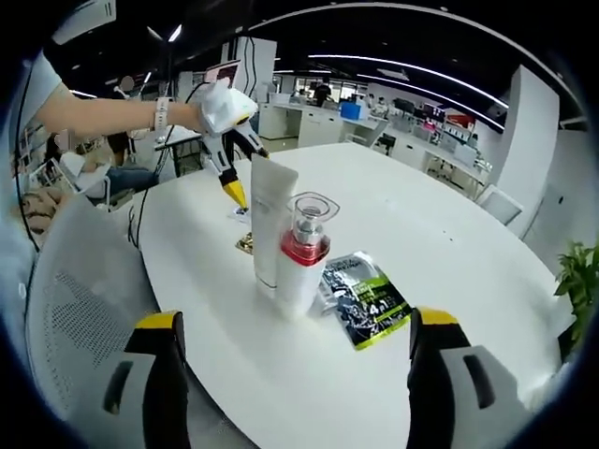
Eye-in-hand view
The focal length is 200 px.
please estimate depth for pixel (455, 207)
Answer in a sentence.
=> In this image, the depth of pixel (455, 207) is roughly 604 millimeters.
please estimate depth for pixel (418, 195)
Answer in a sentence.
=> In this image, the depth of pixel (418, 195) is roughly 621 millimeters.
please estimate depth for pixel (271, 338)
Answer in a sentence.
=> In this image, the depth of pixel (271, 338) is roughly 214 millimeters.
please estimate depth for pixel (164, 248)
Answer in a sentence.
=> In this image, the depth of pixel (164, 248) is roughly 302 millimeters.
